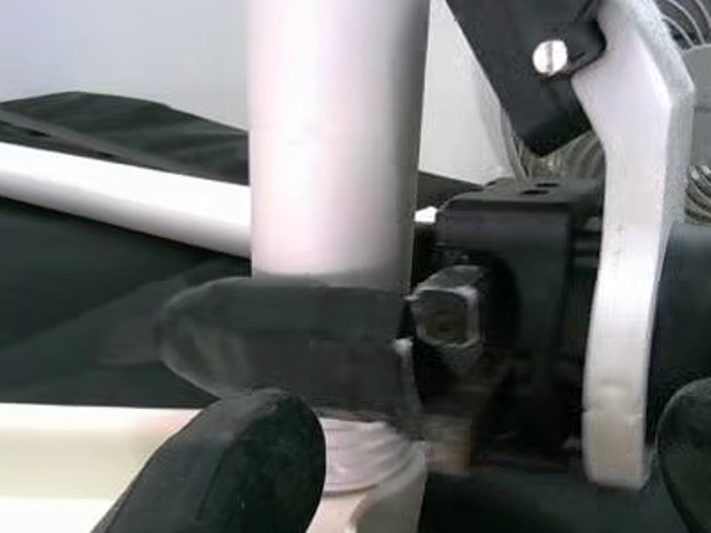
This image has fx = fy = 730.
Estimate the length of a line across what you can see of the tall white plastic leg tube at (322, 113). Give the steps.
Actual size ≈ 3.2 cm
Endpoints: (251, 113), (420, 113)
Size in pixels = 420 - 251 = 169 px
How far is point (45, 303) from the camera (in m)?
0.27
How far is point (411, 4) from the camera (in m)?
0.13
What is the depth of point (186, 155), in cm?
41.5
